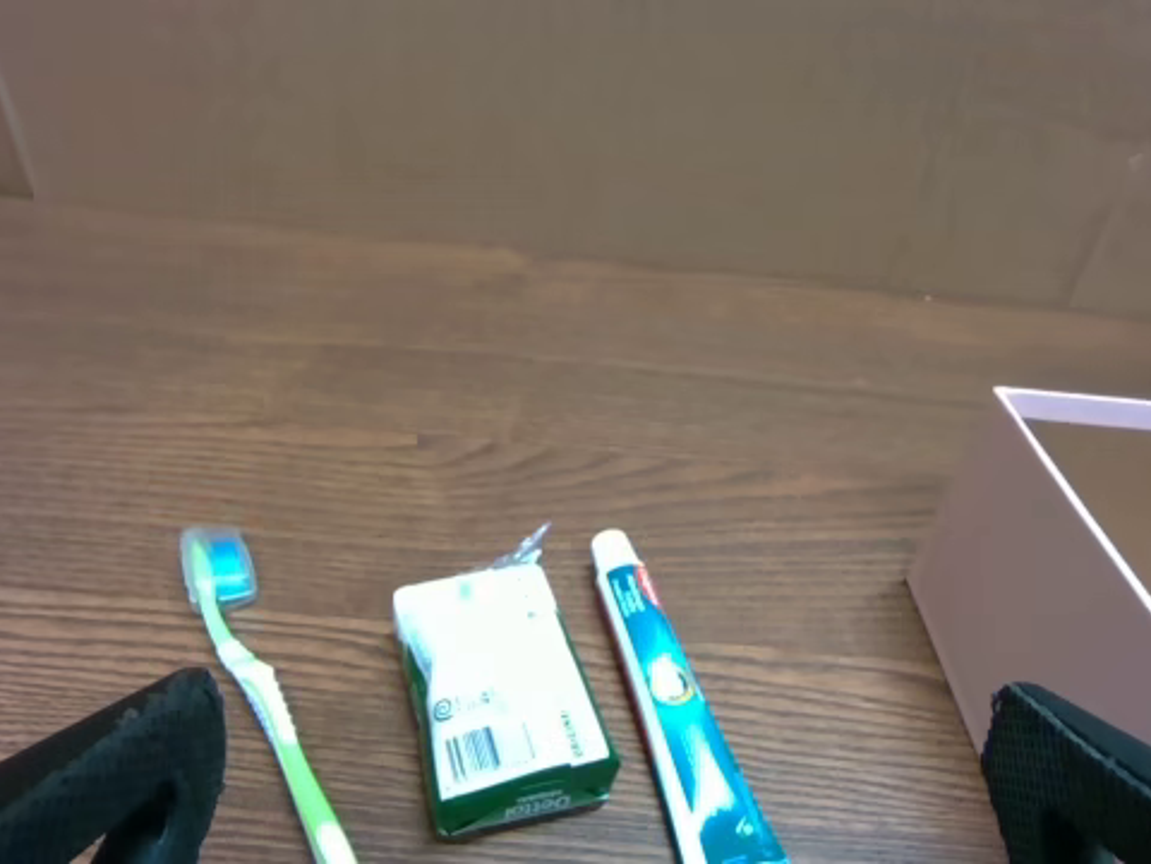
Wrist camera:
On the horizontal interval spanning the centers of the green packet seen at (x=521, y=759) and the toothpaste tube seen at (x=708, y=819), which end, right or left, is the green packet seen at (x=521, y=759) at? left
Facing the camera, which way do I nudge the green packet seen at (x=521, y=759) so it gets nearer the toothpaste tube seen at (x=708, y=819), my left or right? left
